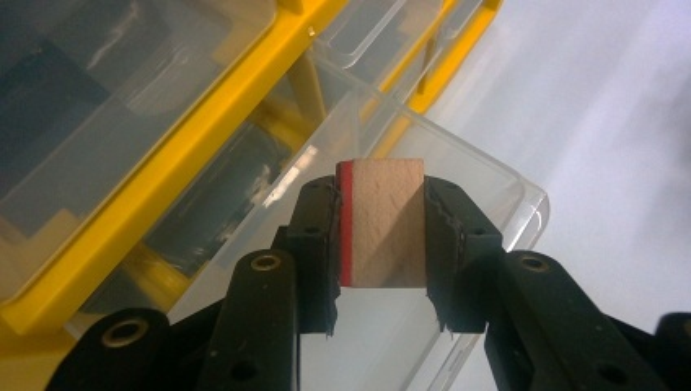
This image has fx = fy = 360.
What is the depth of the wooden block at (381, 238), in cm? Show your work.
Actual size ≈ 3.1 cm
Edge pixels: (380, 159), (383, 285)
Size in the image = √((383 - 380)² + (285 - 159)²) = 126 px
Depth = focal length · actual size / size in the image = 360 · 3.1 / 126 = 8.9 cm
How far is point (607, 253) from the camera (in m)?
0.29
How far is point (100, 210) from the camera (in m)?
0.10
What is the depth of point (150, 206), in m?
0.10
